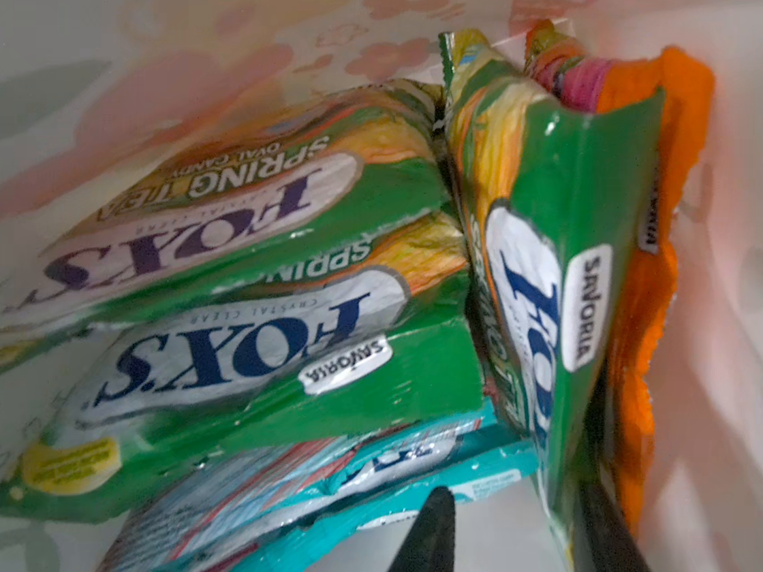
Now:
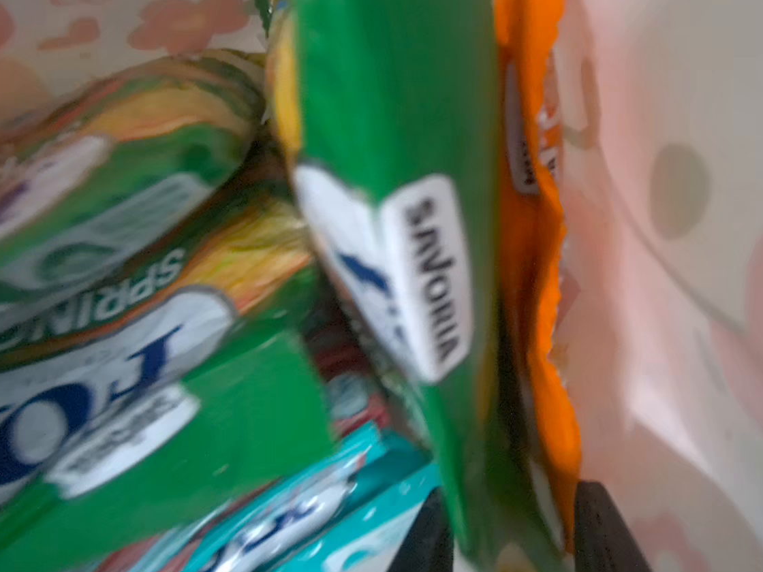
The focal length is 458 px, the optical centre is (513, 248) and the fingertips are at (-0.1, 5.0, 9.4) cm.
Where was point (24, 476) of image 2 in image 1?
[268, 373]
